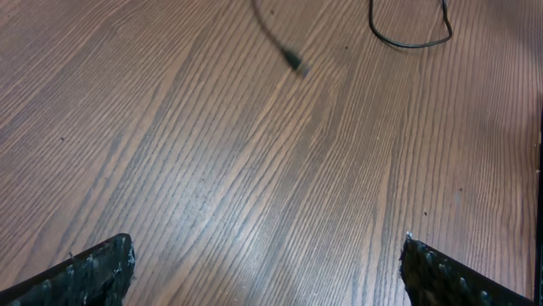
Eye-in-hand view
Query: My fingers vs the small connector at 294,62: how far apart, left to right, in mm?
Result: 29 mm right.
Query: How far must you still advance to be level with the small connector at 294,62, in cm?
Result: About 30.7 cm.
